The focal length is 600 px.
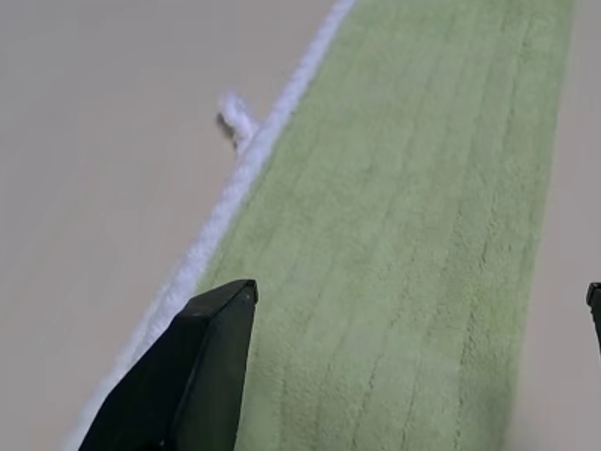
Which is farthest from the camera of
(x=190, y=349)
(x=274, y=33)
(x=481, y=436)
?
(x=274, y=33)

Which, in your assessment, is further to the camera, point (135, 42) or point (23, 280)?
point (135, 42)

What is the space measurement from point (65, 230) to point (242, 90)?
4.23 inches

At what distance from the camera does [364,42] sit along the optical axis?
12.26 inches

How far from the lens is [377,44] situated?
0.31m

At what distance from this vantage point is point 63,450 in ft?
0.65

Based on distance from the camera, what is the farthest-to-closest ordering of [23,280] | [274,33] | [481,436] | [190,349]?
[274,33] > [23,280] > [481,436] > [190,349]

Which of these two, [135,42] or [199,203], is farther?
[135,42]

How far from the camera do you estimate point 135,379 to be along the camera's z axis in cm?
8.7

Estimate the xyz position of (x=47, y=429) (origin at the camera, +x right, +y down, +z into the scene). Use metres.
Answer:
(-0.083, 0.068, 0.203)

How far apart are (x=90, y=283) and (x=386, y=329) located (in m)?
0.12

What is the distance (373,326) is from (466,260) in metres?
0.04

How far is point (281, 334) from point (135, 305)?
0.195 ft

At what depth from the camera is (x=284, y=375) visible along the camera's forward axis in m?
0.20

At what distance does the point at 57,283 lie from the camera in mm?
242

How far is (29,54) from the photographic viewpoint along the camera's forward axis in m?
0.35

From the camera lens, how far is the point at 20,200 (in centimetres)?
27.5

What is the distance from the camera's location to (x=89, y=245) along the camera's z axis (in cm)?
25.2

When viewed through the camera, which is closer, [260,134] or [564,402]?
[564,402]

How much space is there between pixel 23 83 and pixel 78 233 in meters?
0.12

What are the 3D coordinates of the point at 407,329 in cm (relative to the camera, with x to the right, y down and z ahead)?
(3.7, 3.6, 19.9)

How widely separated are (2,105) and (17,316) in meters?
0.14

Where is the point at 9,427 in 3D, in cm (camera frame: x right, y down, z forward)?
(-9.6, 6.8, 20.6)
